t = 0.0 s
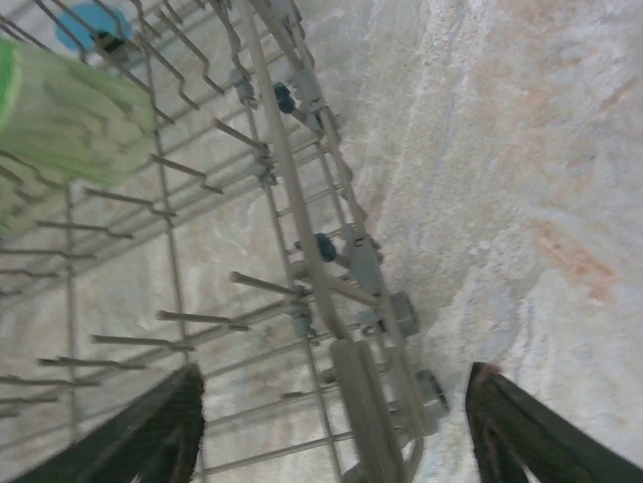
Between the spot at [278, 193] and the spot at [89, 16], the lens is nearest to the spot at [278, 193].
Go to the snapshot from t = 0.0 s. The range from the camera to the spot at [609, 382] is 0.202 meters.
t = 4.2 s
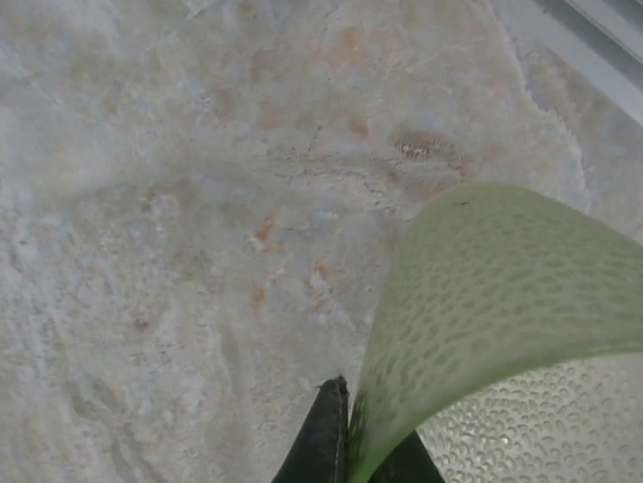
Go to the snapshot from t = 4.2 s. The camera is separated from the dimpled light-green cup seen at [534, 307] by 0.070 meters.
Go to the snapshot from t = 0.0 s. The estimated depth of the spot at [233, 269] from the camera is 0.310 meters.
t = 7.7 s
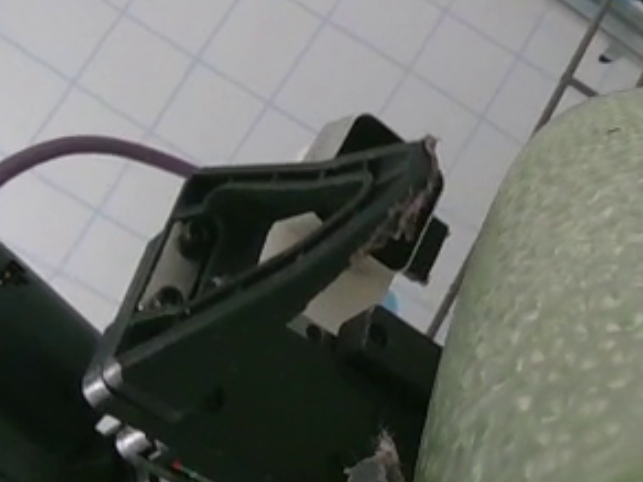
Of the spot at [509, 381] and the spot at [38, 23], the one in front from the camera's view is the spot at [509, 381].
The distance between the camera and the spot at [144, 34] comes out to 0.761 meters.
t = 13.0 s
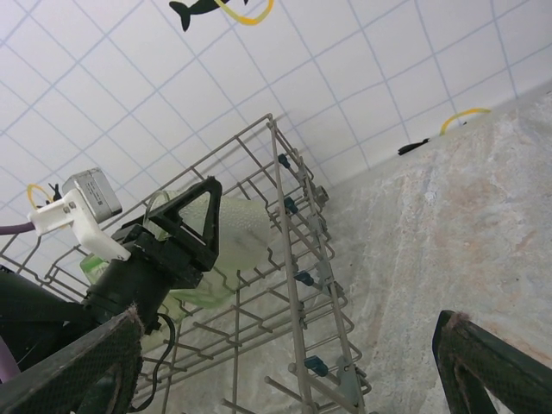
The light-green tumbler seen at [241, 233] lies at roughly 0.350 meters from the camera.
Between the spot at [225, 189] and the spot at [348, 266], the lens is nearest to the spot at [348, 266].
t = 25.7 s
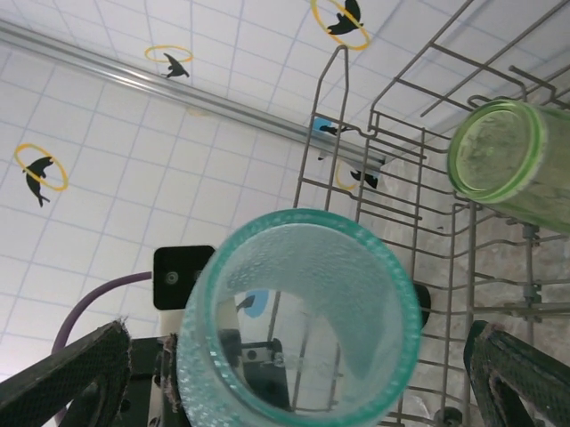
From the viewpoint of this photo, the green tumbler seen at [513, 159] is 0.191 meters away.
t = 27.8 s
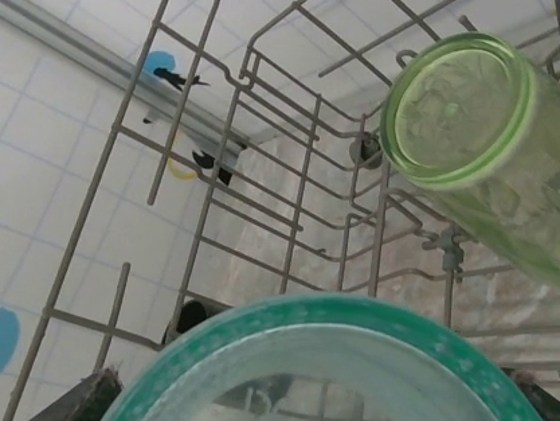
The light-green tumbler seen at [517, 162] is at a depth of 0.181 meters.
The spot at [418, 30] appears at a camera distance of 0.507 meters.
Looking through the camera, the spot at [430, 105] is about 0.202 meters away.
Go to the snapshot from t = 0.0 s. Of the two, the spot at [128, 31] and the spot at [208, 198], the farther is the spot at [128, 31].
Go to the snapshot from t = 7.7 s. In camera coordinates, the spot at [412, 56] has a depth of 0.785 meters.
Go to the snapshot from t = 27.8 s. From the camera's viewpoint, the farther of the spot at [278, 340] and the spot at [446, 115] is the spot at [446, 115].
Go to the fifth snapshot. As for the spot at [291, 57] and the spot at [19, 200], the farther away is the spot at [19, 200].
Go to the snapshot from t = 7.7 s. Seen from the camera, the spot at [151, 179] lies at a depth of 0.769 meters.
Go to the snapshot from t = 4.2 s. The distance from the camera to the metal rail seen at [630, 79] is 0.176 meters.
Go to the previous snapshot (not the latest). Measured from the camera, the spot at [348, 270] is 0.094 meters away.
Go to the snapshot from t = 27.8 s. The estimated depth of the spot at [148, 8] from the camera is 0.595 meters.
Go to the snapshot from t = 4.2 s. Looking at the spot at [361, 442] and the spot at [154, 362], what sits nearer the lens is the spot at [361, 442].
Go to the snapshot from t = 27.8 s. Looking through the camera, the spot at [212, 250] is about 0.704 meters away.
